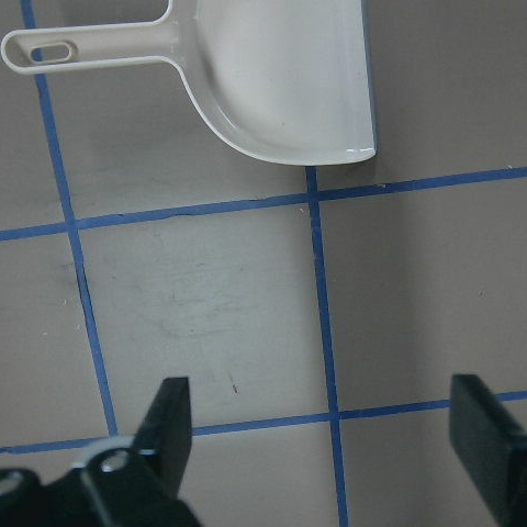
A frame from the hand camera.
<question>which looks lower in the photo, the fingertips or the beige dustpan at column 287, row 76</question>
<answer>The fingertips.</answer>
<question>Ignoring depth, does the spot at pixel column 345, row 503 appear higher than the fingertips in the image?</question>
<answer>No.</answer>
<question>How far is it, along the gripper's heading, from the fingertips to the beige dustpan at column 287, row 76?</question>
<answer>Approximately 347mm.</answer>
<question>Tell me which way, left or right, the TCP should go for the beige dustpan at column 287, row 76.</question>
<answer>Left.</answer>
